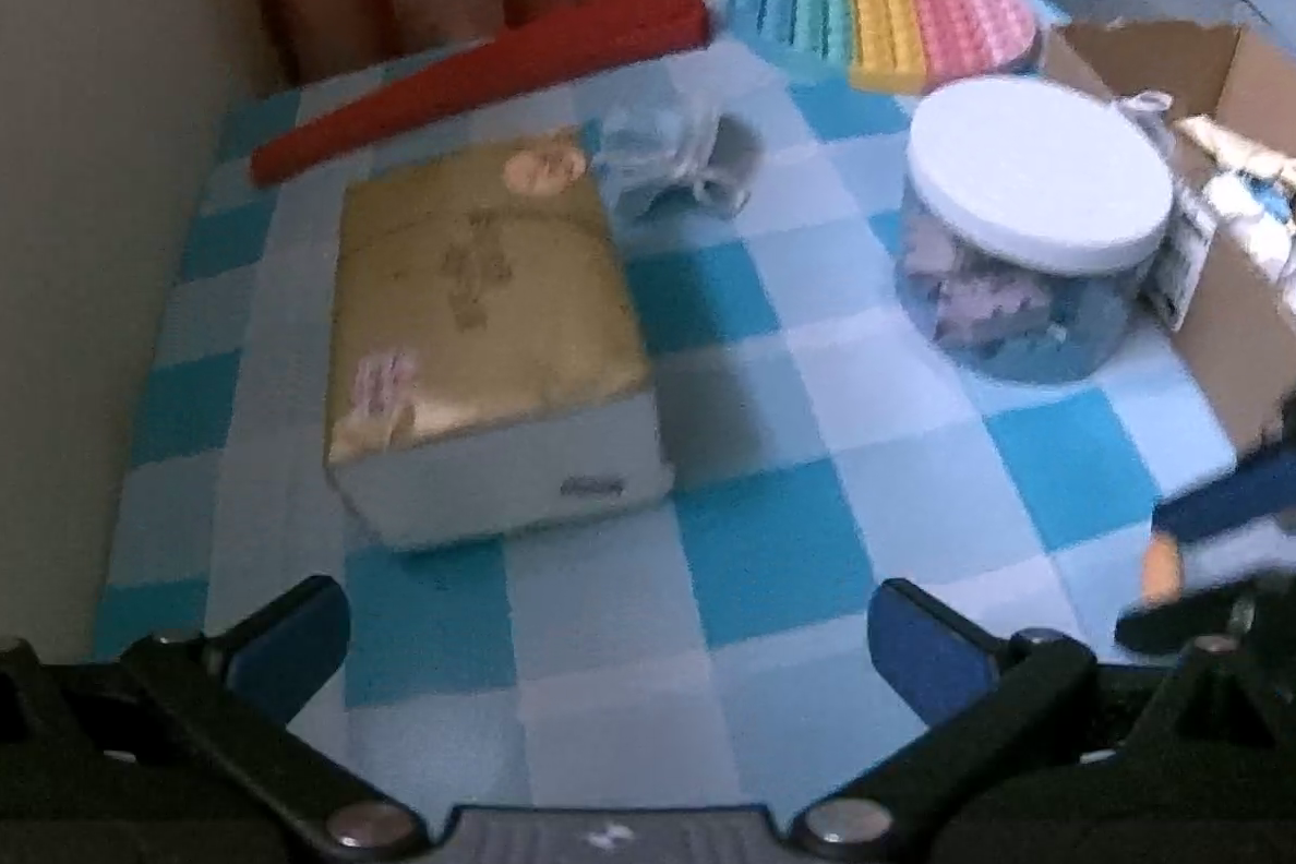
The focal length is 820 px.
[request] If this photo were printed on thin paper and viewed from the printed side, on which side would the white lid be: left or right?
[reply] Right
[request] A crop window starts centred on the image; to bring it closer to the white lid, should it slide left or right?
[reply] Right
